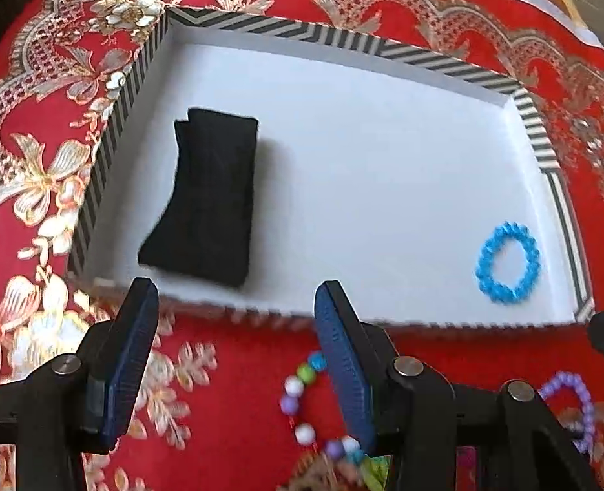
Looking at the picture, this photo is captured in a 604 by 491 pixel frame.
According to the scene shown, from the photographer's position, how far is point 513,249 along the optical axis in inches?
10.61

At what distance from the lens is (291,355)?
0.686ft

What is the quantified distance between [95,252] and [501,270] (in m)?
0.260

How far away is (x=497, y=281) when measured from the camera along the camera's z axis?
255mm

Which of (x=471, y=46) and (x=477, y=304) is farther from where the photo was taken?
(x=471, y=46)

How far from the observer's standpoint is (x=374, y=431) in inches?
2.79

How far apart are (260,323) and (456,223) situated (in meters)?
0.156

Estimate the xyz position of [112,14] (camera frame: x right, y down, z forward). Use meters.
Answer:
(-0.170, -0.212, 0.292)

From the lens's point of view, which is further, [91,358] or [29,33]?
[29,33]

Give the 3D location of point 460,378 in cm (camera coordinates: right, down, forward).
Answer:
(9.9, 8.2, 22.3)

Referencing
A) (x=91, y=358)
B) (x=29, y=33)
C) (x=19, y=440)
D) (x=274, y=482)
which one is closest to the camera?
(x=19, y=440)

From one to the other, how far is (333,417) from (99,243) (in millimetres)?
157

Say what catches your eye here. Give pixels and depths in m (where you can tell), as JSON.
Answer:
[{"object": "red cloth", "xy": [253, 375], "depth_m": 0.201}, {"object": "multicoloured bead bracelet", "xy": [318, 407]}, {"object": "shallow white tray", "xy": [369, 162], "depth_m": 0.273}, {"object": "black pouch-like cloth", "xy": [205, 201], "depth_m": 0.198}]

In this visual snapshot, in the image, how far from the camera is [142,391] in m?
0.183

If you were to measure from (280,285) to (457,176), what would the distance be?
0.164m

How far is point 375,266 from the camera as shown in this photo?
240 mm

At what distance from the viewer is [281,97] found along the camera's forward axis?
28.1 centimetres

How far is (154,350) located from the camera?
0.194m
